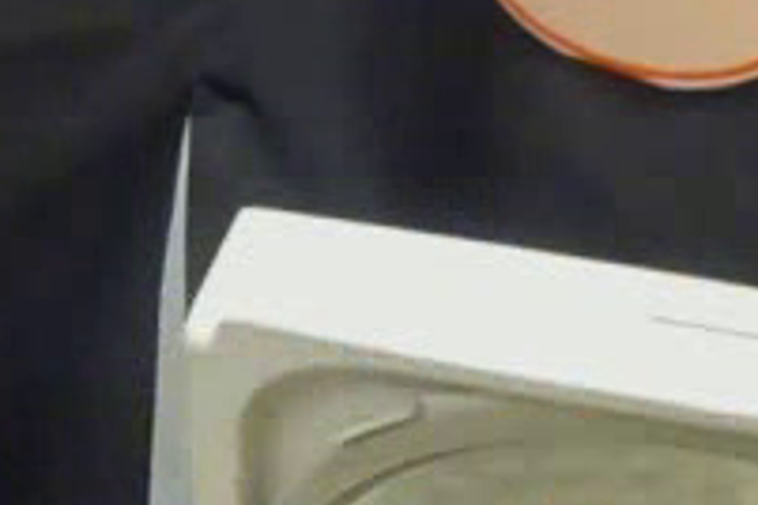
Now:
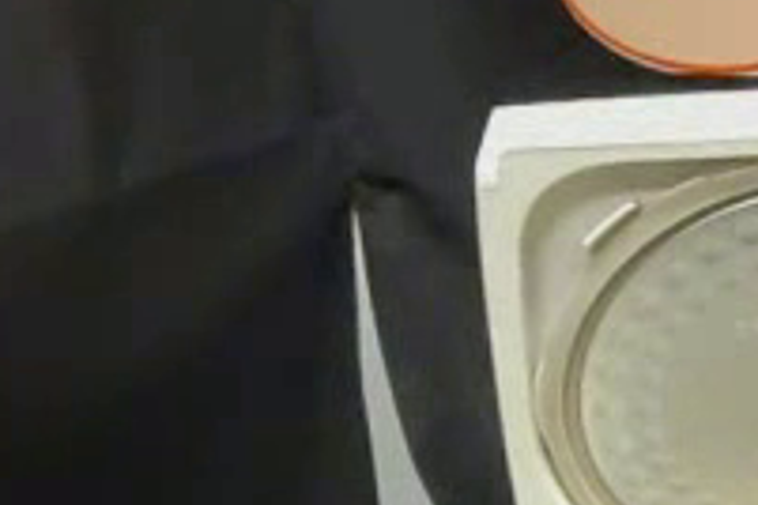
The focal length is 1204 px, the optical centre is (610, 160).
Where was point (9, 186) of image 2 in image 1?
out of view
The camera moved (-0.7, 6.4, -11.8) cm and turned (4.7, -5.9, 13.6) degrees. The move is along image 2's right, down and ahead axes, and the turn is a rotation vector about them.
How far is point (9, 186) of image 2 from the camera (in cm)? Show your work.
In image 1: out of view, so can't triangulate
Depth ≈ 72.3 cm
